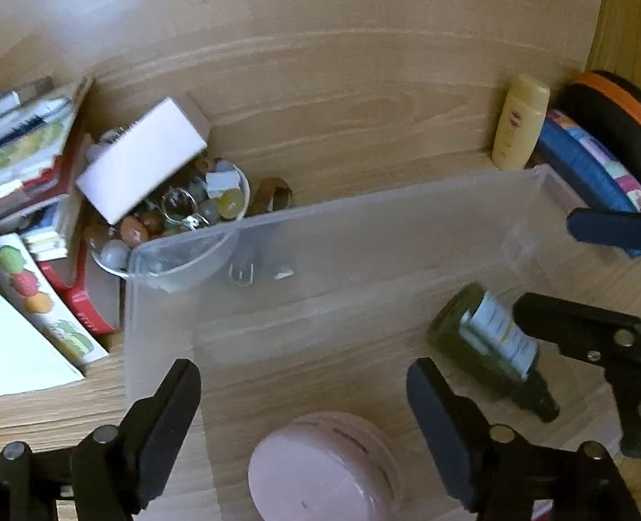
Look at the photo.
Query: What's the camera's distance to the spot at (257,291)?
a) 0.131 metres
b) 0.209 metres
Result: b)
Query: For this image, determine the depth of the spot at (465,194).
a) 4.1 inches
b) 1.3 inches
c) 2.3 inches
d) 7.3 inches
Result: d)
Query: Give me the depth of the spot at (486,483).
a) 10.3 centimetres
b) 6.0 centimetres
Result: b)
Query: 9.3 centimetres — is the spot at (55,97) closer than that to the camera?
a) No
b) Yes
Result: a)
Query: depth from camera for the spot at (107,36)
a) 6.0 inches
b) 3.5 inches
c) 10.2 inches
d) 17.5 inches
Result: a)
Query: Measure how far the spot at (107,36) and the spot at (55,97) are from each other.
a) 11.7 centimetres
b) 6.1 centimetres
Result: b)
